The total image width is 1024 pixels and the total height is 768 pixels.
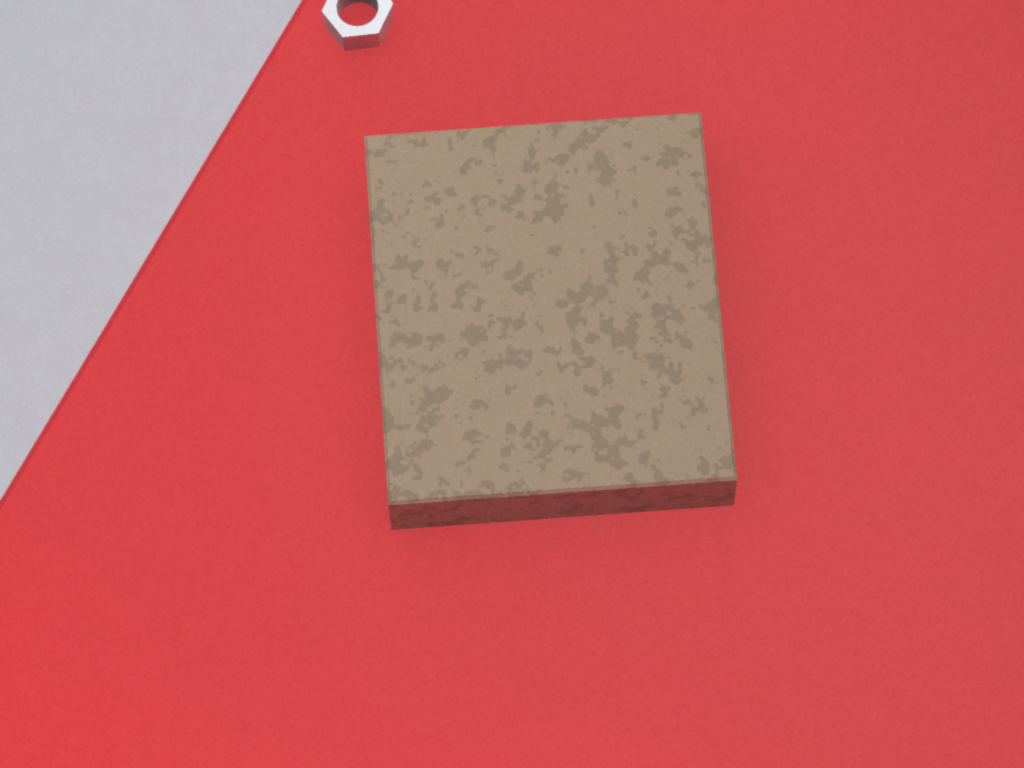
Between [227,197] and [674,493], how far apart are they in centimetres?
14.2

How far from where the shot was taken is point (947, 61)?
3.256 ft

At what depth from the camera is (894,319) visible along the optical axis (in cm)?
96.7

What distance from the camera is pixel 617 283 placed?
949 mm

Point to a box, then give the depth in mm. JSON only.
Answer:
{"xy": [548, 322], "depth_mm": 946}

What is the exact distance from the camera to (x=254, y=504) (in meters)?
0.952

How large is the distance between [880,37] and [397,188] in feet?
0.446

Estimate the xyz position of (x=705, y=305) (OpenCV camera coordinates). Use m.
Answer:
(0.048, -0.019, 0.947)

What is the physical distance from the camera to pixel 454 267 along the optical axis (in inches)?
37.44

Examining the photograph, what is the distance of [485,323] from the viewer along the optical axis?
0.946 metres

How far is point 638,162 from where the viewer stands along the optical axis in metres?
0.961

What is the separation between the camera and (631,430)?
3.070 feet

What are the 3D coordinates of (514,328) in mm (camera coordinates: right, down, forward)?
(1, -14, 945)

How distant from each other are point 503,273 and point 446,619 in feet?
0.285

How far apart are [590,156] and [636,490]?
0.290 feet
